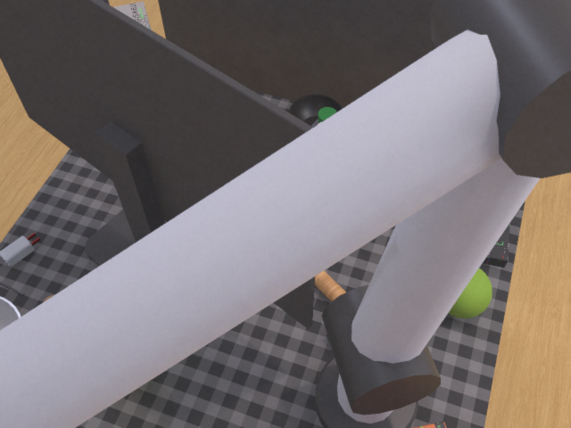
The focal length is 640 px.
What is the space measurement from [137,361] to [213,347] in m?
0.540

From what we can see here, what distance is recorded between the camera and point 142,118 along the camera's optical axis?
2.325ft

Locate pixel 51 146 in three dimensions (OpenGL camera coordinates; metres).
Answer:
(-0.779, 0.224, -2.120)

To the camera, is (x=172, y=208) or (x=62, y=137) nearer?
(x=172, y=208)

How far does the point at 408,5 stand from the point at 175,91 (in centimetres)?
63.7

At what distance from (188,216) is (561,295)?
164.0 centimetres

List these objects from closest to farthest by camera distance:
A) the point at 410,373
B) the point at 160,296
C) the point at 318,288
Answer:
the point at 160,296 → the point at 410,373 → the point at 318,288

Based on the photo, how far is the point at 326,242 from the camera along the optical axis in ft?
1.200

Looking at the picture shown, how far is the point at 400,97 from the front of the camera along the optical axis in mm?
362

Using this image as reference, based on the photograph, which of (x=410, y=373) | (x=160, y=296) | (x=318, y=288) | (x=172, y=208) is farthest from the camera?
(x=318, y=288)

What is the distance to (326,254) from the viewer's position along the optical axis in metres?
0.373

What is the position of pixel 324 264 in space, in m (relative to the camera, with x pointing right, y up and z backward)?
(0.023, -0.030, -0.380)

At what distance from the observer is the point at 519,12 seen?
13.68 inches

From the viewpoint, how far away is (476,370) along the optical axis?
87.8 centimetres

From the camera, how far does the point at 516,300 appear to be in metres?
1.770

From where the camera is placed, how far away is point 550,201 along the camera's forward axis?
196.6cm

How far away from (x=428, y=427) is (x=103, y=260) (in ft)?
1.799

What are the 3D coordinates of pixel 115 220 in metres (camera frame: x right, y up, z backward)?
(-0.272, -0.011, -1.019)

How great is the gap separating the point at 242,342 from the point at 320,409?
0.509 ft

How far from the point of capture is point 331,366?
2.781ft

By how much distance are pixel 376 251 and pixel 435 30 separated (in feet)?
1.992

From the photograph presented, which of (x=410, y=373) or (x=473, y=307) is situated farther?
(x=473, y=307)
